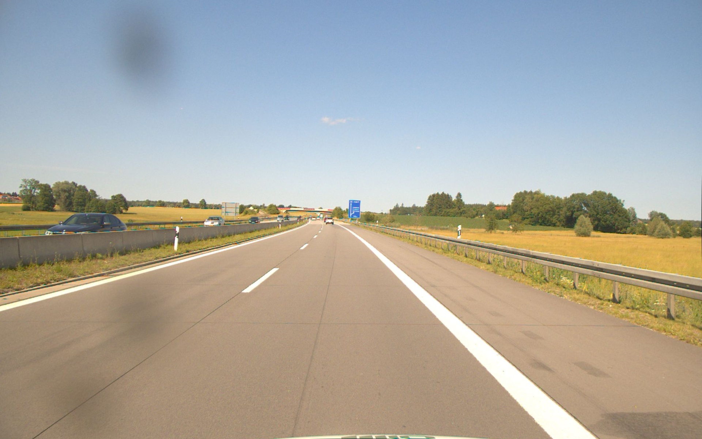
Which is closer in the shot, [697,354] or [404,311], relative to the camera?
[697,354]

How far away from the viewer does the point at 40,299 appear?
11.0 meters

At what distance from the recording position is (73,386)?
17.6 feet

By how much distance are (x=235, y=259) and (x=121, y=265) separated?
15.0 ft

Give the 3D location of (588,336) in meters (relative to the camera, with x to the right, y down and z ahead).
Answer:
(3.07, 1.52, 7.81)

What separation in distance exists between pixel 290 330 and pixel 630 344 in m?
4.38

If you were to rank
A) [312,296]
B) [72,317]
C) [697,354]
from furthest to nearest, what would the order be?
[312,296], [72,317], [697,354]

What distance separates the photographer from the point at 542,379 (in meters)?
5.73

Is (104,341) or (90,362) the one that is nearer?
(90,362)

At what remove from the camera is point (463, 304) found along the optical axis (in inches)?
423

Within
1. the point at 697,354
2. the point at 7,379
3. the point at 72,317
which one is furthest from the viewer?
the point at 72,317

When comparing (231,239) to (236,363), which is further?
(231,239)

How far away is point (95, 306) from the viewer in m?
10.2

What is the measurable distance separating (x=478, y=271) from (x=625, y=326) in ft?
29.8

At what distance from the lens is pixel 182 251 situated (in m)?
25.1

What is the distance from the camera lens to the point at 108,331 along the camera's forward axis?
7918 mm

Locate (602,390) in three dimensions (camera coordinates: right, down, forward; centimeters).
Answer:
(223, 151, 537)

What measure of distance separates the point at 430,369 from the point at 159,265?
47.5ft

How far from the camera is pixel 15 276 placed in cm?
1301

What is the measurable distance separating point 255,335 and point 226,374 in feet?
6.23

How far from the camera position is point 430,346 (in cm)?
716

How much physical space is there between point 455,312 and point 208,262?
12653 mm

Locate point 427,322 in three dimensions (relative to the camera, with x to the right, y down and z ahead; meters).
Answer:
(1.07, 1.52, 8.87)
